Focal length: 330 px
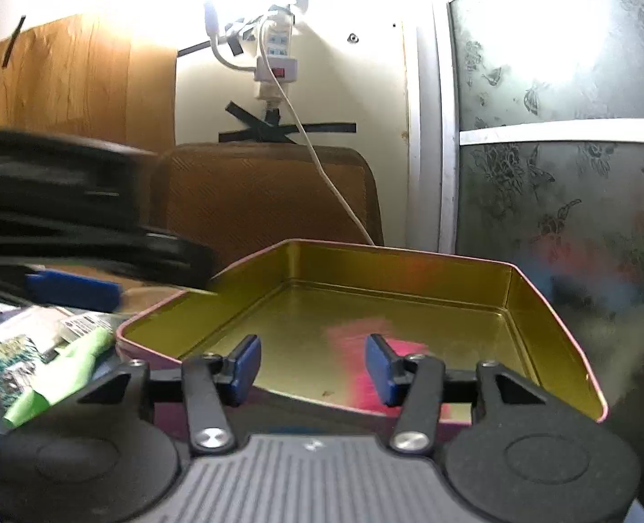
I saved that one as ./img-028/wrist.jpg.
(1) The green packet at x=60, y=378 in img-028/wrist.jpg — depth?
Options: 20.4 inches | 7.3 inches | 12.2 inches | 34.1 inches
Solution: 7.3 inches
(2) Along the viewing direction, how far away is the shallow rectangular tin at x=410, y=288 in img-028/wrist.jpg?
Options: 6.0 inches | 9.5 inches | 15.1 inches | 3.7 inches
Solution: 15.1 inches
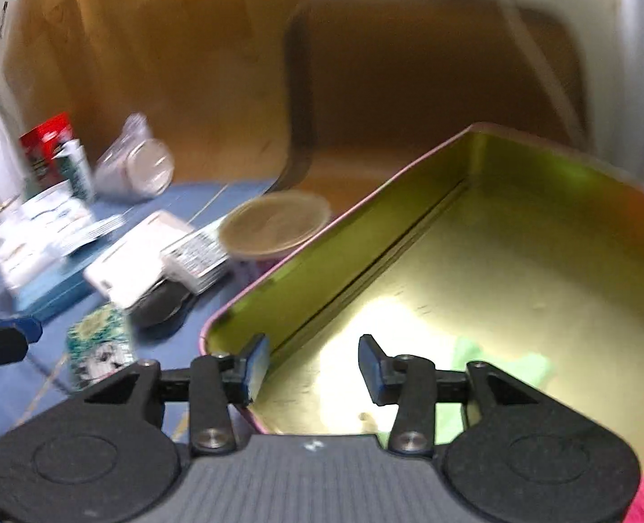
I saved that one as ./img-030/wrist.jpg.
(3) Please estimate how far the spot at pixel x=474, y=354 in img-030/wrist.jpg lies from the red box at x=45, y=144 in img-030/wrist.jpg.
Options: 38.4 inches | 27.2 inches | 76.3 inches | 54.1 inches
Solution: 27.2 inches
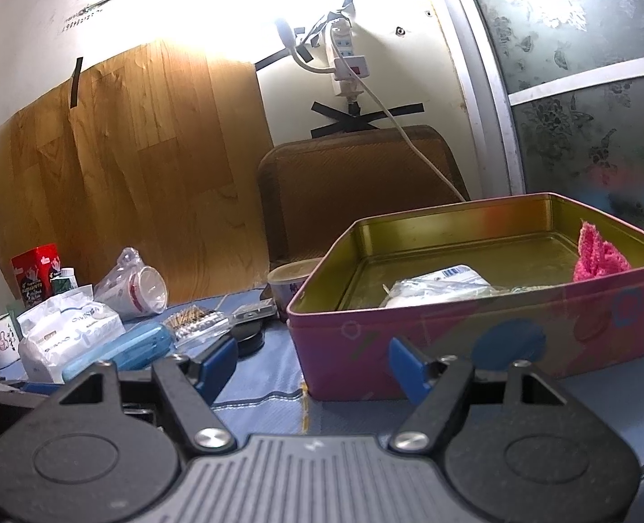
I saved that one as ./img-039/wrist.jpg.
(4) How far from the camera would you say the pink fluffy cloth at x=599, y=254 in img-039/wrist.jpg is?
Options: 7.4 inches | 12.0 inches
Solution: 7.4 inches
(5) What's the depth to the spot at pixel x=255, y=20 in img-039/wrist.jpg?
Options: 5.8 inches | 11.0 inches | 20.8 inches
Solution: 20.8 inches
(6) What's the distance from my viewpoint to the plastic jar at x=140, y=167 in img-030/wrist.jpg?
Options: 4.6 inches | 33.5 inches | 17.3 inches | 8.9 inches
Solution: 17.3 inches
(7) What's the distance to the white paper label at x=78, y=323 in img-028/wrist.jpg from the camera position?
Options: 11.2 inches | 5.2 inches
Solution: 11.2 inches
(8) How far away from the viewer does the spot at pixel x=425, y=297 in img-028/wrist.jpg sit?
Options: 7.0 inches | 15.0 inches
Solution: 15.0 inches
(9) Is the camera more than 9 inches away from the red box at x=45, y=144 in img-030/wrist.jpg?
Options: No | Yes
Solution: Yes
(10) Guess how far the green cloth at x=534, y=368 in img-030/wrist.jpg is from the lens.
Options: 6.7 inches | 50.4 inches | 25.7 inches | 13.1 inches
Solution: 6.7 inches
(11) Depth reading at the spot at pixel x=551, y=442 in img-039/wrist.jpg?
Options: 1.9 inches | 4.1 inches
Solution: 1.9 inches
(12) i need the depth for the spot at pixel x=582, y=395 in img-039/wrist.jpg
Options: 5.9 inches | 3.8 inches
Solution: 5.9 inches
